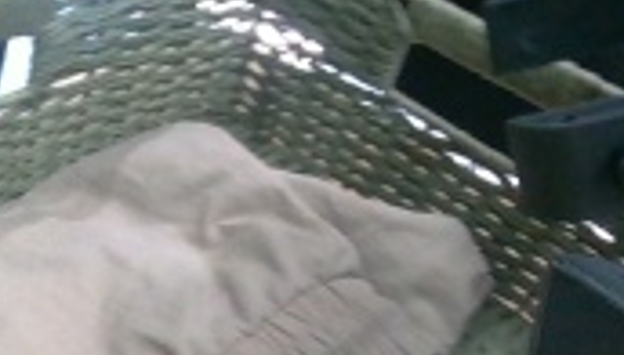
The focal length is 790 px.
How far does the camera sit from the spot at (x=179, y=172)?
about 0.342 m
How far does the camera sit from the spot at (x=571, y=161)?
about 0.170 m
How far does the camera sit from the spot at (x=589, y=215)?
about 0.175 m
How far does the camera sit from the spot at (x=360, y=150)?
about 0.413 m
How far does the camera sit from the spot at (x=328, y=110)?
about 0.417 m
